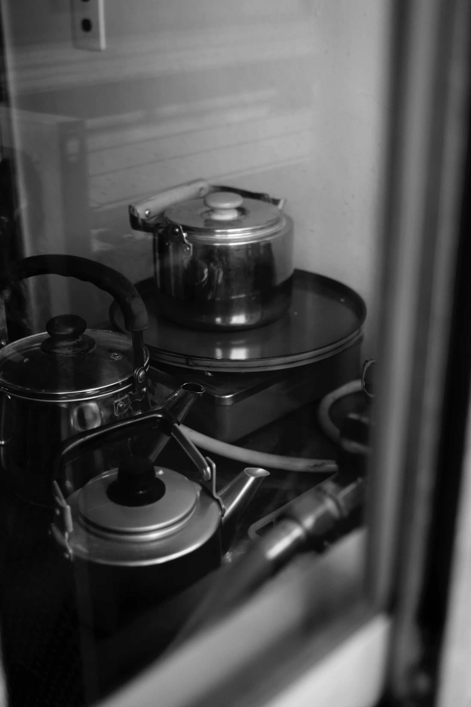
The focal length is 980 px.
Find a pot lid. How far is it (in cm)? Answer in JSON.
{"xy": [226, 215], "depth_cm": 124.9}
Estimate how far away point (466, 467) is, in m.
0.739
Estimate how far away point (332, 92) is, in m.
1.325
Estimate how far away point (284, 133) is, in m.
1.421
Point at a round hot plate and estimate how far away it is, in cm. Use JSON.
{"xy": [266, 344], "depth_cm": 125.8}
